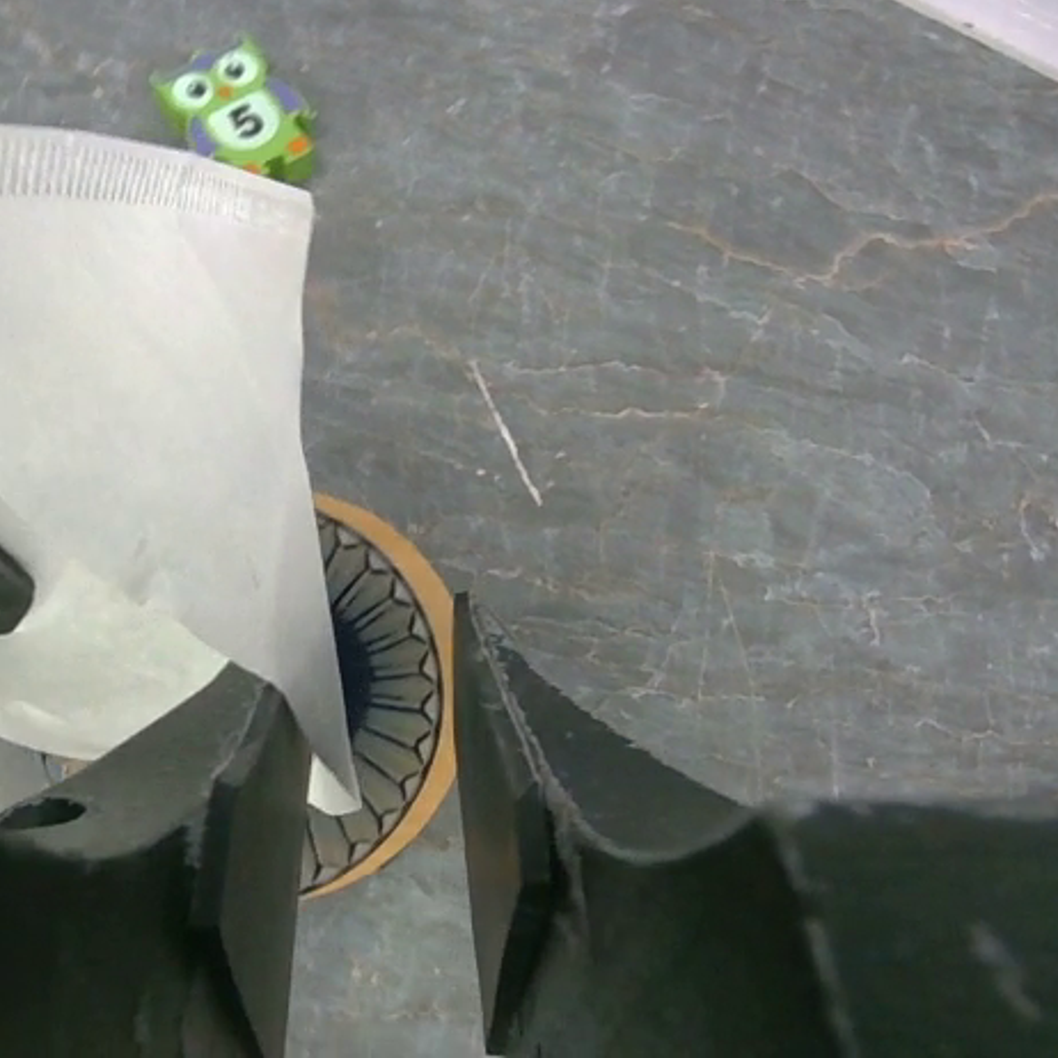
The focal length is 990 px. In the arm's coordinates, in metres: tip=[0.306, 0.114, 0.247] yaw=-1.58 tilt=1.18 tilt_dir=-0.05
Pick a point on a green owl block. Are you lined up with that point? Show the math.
Green owl block: pixel (239, 113)
Going straight down, the gripper lands at: (333, 734)
Error right in the image ≈ -0.045 m
Error up in the image ≈ 0.261 m
Image right, in the arm's axes = (cos(yaw), sin(yaw)) = (cos(-1.58), sin(-1.58)) = (-0.009, -1.000)
Image up, in the arm's axes = (-sin(yaw), cos(yaw)) = (1.000, -0.009)
Move = error right × image right + error up × image up = -0.045 × (-0.009, -1.000) + 0.261 × (1.000, -0.009) = (0.261, 0.043) m
Goal = tip + move = (0.306, 0.114) + (0.261, 0.043) = (0.567, 0.157) m
Distance to move = √(0.261² + 0.043²) = 0.265 m
Lined up (within 0.02 m)? 0.265 ≥ 0.02, so no
